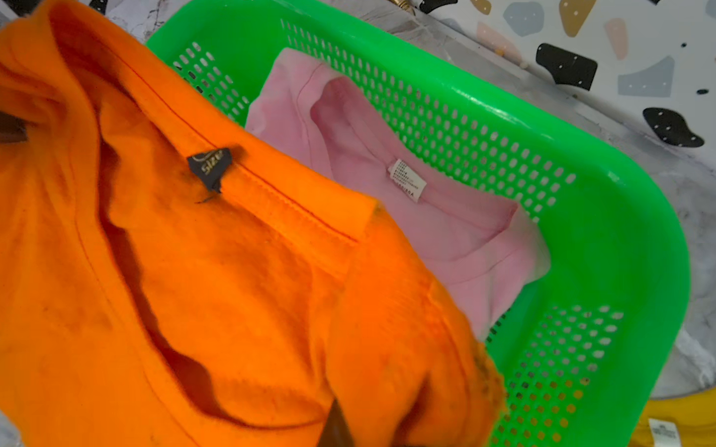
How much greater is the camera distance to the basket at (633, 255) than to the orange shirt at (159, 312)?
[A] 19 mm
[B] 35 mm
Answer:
[B] 35 mm
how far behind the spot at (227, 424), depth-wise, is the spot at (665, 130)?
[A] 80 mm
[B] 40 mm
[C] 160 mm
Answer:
[C] 160 mm
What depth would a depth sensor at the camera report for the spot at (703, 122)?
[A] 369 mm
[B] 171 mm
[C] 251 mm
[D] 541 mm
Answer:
[C] 251 mm
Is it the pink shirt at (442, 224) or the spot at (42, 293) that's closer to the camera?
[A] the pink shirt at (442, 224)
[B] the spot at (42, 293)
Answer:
[B] the spot at (42, 293)
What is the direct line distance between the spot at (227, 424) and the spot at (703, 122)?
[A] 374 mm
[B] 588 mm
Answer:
[A] 374 mm
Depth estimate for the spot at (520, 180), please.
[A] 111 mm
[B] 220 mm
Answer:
[B] 220 mm
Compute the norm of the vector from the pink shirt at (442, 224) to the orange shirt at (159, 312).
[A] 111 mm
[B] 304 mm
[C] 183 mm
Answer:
[C] 183 mm
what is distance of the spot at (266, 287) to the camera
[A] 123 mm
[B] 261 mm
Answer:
[A] 123 mm
